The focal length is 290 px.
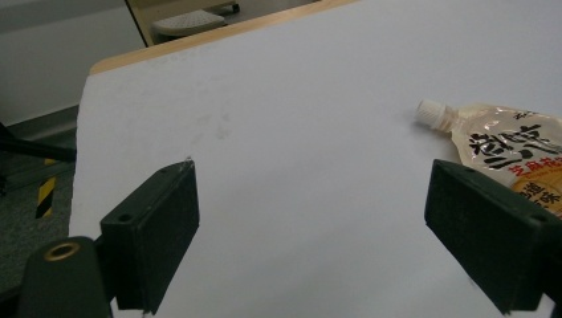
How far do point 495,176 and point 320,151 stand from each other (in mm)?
113

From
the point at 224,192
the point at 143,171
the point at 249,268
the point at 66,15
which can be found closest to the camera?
the point at 249,268

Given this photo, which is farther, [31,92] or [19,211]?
[31,92]

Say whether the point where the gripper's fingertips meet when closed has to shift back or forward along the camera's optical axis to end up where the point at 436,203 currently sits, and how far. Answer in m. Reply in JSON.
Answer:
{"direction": "back", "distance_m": 0.020}

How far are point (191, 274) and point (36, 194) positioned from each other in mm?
1130

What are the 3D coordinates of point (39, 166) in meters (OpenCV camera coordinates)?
(-0.904, 0.030, 1.067)

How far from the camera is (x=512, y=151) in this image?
19.2 centimetres

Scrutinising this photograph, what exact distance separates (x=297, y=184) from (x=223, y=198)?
5.2cm

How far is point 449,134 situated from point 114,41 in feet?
4.41

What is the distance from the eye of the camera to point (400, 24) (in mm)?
356

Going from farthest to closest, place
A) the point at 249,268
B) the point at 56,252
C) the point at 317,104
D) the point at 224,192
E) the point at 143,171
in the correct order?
1. the point at 317,104
2. the point at 143,171
3. the point at 224,192
4. the point at 249,268
5. the point at 56,252

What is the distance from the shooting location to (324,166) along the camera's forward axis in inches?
8.28

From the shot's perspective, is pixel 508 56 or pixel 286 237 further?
pixel 508 56

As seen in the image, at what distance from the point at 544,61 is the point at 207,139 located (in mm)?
326

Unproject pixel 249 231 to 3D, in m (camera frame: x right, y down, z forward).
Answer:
(-0.019, 0.046, 0.179)

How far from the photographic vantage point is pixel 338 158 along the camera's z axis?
214 mm

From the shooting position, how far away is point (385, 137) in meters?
0.22

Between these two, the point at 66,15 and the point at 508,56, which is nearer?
the point at 508,56

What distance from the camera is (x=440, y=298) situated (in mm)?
143

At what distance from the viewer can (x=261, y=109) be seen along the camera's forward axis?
0.26 metres

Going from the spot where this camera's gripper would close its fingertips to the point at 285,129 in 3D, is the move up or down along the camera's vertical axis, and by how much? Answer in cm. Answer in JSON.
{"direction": "up", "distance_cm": 3.1}

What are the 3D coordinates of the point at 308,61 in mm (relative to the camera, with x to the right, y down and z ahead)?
(31, -106, 313)

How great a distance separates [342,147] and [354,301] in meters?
0.11

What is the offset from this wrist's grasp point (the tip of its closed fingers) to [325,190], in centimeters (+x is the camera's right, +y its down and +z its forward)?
(2.0, 1.5, 8.3)

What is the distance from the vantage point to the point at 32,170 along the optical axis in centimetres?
105.8

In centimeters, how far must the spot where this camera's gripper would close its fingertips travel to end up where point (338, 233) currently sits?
7.6

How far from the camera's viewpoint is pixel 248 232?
179mm
